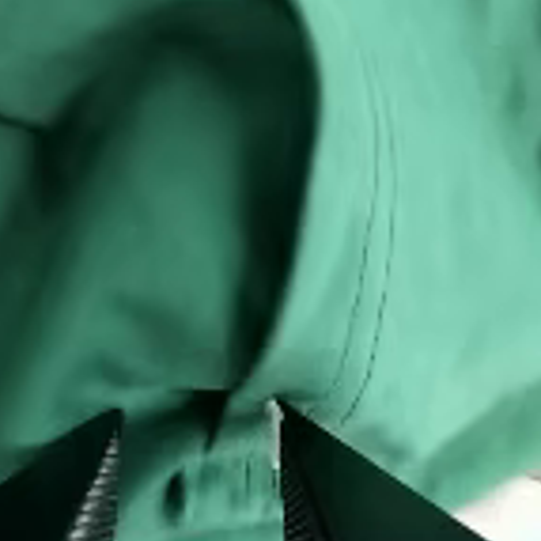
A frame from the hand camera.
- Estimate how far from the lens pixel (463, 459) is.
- I'd say 28 cm.
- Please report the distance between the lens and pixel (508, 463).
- It's about 29 cm away.
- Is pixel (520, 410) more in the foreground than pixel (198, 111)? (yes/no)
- No
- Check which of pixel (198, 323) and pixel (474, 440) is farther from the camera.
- Pixel (474, 440) is further away.
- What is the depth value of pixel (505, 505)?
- 31 cm.
